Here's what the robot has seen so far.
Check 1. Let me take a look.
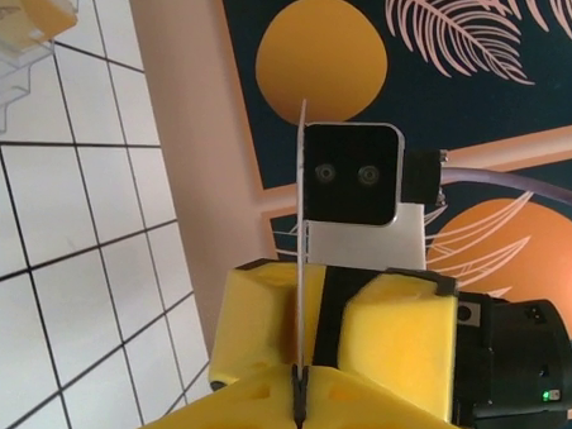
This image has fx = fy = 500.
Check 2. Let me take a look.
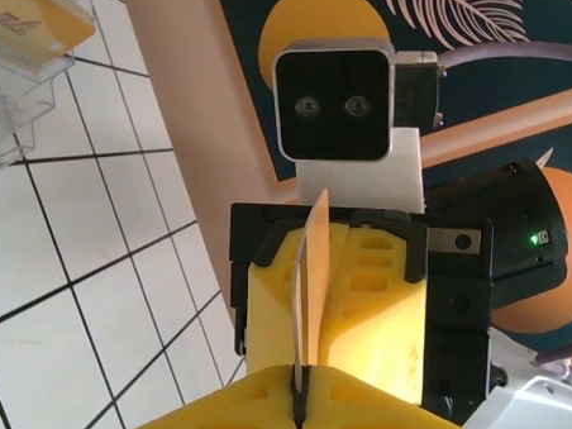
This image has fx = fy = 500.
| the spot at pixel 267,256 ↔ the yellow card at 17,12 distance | 9.4in |
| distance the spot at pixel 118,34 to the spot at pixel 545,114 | 21.7in |
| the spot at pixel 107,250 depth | 17.8in |
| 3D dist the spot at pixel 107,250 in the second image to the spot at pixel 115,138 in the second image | 5.4in |
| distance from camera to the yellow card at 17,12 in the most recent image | 11.3in |
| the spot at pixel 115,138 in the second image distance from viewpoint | 20.8in |
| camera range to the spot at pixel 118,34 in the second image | 23.7in |
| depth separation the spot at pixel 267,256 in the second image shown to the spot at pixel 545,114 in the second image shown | 19.5in |
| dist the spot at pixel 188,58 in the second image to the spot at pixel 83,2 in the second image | 7.5in |
